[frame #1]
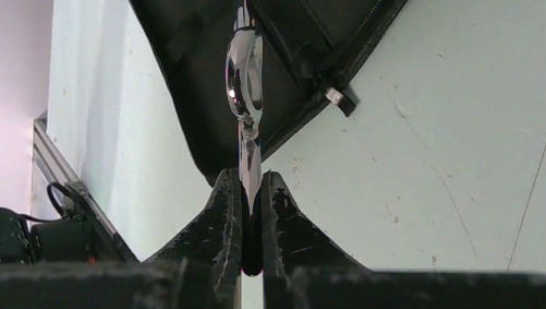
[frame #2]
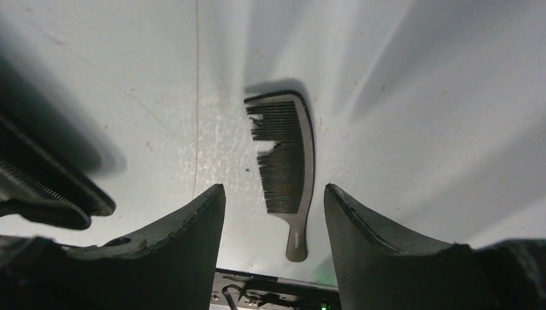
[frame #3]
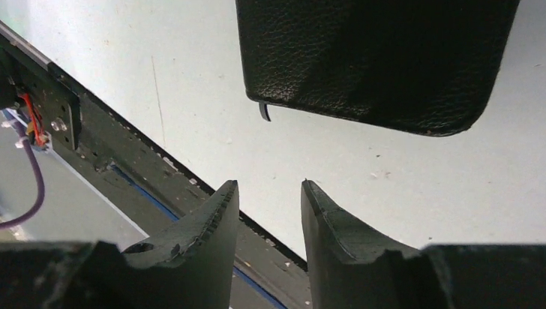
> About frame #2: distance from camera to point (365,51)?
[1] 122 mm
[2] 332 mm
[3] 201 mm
[1] 122 mm
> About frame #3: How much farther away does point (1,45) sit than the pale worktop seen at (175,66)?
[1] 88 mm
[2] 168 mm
[1] 88 mm
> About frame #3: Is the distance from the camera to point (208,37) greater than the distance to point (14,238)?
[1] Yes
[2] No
[2] No
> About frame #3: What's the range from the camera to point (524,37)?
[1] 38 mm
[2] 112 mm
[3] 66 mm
[2] 112 mm
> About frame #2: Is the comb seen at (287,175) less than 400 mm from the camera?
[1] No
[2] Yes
[2] Yes
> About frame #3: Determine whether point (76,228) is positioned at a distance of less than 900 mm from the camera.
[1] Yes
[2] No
[1] Yes
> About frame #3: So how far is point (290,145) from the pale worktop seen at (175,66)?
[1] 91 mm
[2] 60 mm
[1] 91 mm
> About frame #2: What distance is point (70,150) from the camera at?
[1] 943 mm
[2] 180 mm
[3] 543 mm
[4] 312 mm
[2] 180 mm
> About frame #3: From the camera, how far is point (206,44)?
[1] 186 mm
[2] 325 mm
[1] 186 mm
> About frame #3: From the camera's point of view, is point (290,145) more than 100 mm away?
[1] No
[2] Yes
[2] Yes
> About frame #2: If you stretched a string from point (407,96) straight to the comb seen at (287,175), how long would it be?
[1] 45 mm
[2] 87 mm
[2] 87 mm
